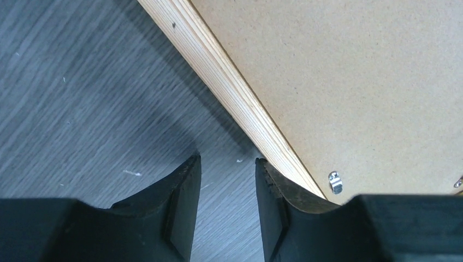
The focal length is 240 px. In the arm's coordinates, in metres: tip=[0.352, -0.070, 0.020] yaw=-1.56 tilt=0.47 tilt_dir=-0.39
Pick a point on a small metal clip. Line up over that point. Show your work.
Small metal clip: at (334, 180)
Spot straight below the gripper: (226, 156)
Error right in the picture ≈ 0.081 m
Error up in the picture ≈ -0.028 m
Picture right, in the arm's axes = (cos(yaw), sin(yaw)) = (cos(-1.56), sin(-1.56)) = (0.011, -1.000)
Picture up, in the arm's axes = (-sin(yaw), cos(yaw)) = (1.000, 0.011)
Move = error right × picture right + error up × picture up = 0.081 × (0.011, -1.000) + (-0.028) × (1.000, 0.011) = (-0.027, -0.081) m
Target = tip + move = (0.352, -0.070) + (-0.027, -0.081) = (0.325, -0.151) m
Length of the move = √((-0.027)² + (-0.081)²) = 0.085 m
Already lined up (within 0.02 m)? 0.085 ≥ 0.02, so no
